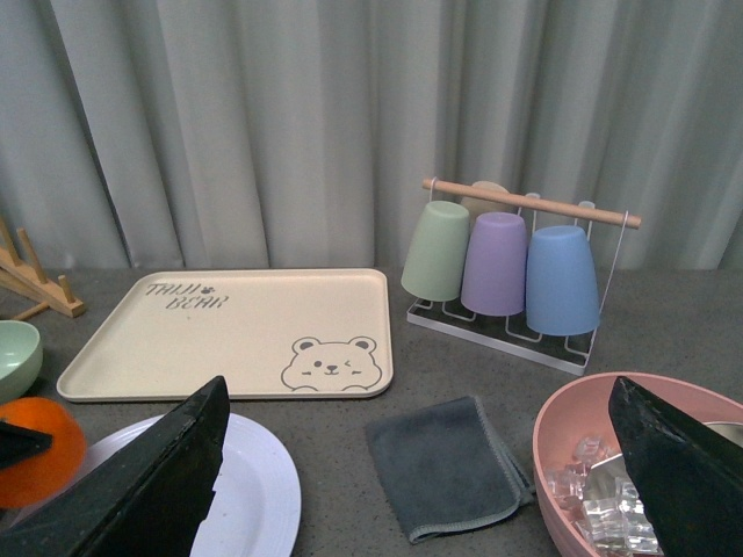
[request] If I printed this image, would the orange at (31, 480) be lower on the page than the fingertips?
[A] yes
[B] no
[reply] [A] yes
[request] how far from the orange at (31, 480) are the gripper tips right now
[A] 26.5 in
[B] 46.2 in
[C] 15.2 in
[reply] [C] 15.2 in
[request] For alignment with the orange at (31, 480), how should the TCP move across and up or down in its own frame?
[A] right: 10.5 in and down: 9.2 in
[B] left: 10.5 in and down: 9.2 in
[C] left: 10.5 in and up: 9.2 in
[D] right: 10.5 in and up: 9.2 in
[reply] [B] left: 10.5 in and down: 9.2 in
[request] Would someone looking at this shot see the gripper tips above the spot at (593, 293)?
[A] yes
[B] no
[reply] [B] no
